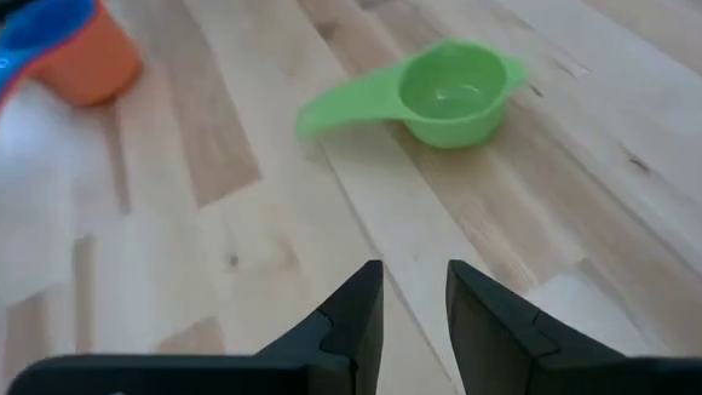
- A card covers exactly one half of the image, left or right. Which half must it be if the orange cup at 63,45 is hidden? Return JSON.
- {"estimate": "left"}
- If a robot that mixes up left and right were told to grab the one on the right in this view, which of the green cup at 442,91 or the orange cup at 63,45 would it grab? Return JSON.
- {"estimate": "the orange cup"}
